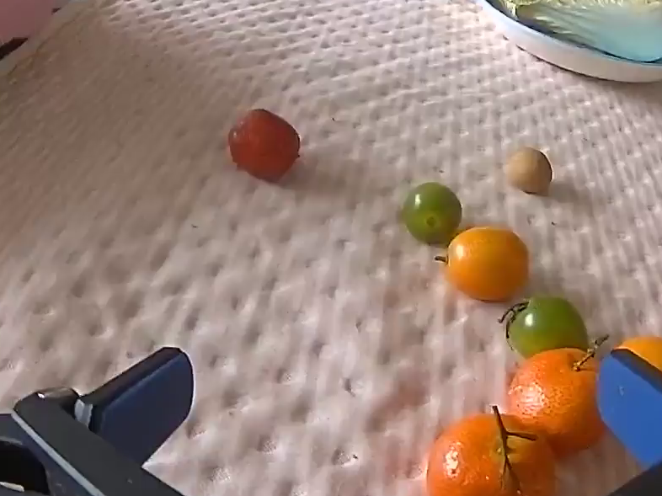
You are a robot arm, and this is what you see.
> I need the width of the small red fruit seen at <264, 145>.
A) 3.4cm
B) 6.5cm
A) 3.4cm
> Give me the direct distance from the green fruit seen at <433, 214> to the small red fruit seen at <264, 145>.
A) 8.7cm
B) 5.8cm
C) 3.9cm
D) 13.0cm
A) 8.7cm
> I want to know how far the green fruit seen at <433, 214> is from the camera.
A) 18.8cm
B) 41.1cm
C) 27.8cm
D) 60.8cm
C) 27.8cm
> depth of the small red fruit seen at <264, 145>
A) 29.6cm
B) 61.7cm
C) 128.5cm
A) 29.6cm
